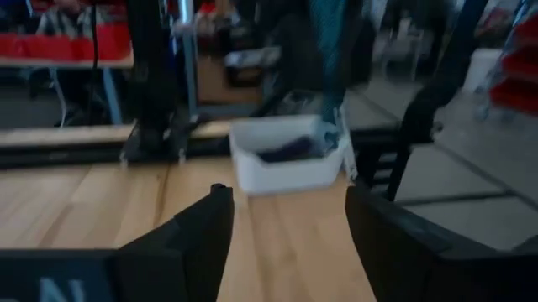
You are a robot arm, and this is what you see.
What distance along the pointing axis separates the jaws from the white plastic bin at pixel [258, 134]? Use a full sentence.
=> In the gripper's forward direction, the gap from the tips to the white plastic bin at pixel [258, 134] measures 43.1 cm.
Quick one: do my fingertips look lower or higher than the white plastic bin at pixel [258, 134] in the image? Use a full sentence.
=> The fingertips are lower in the image.
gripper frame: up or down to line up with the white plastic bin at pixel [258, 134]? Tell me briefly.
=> Move down.
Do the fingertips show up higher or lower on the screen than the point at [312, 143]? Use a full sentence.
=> The fingertips are lower in the picture.
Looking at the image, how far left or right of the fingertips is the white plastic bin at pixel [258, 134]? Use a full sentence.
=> The side offset from the fingertips to the white plastic bin at pixel [258, 134] works out to 3.7 cm to the left.
